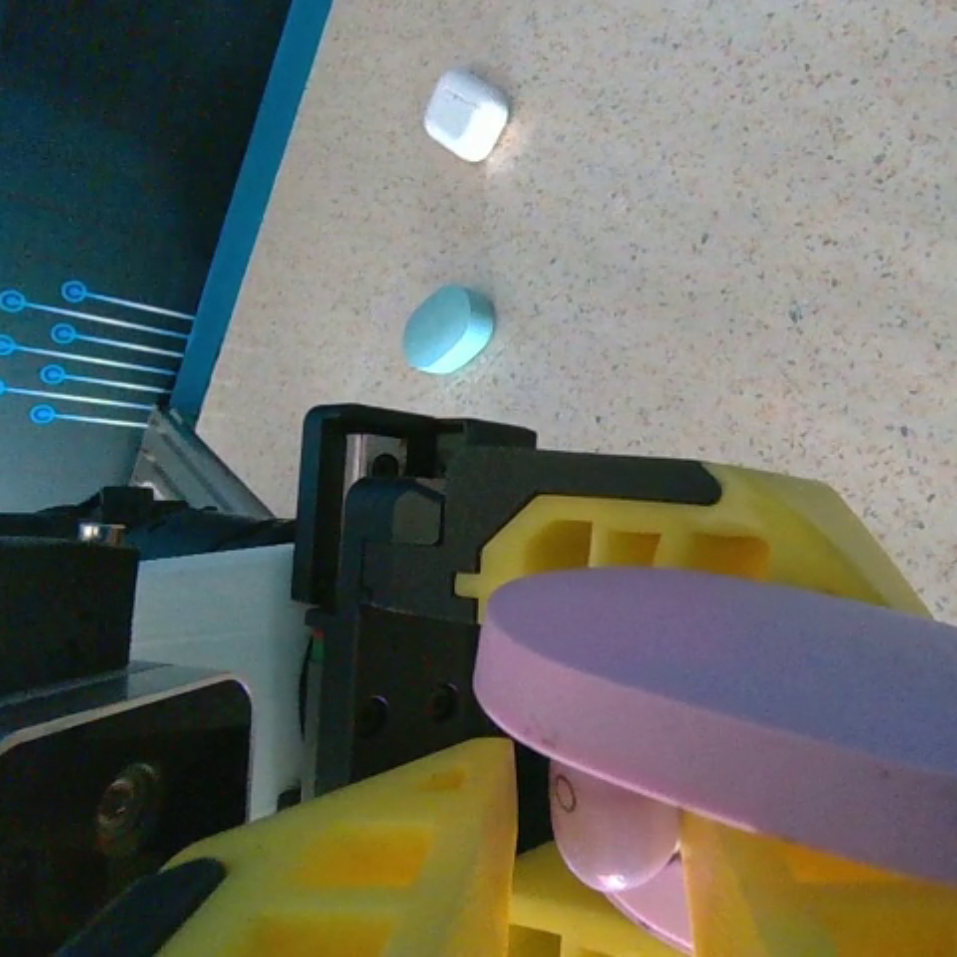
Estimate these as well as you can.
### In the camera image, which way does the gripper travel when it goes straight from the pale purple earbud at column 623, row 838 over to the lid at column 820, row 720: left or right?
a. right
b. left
a.

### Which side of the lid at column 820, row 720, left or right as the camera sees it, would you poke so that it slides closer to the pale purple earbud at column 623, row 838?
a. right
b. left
a.

